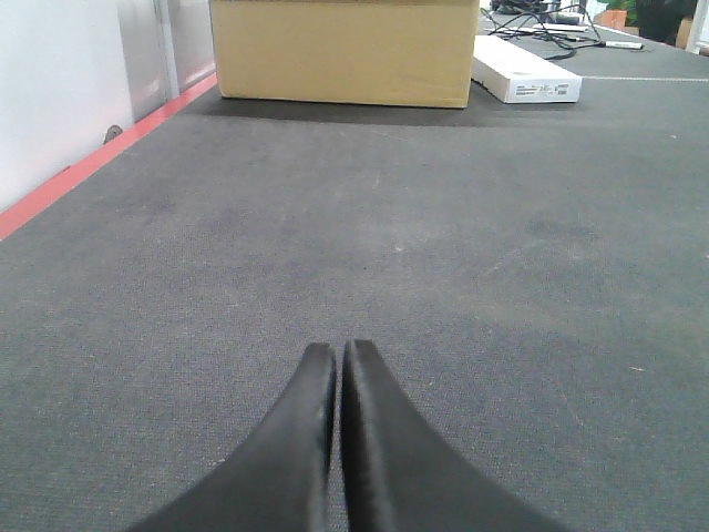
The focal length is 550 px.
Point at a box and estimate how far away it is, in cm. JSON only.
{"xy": [392, 52], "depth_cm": 95.4}
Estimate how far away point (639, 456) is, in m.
0.301
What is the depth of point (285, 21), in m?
0.952
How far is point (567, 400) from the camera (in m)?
0.337
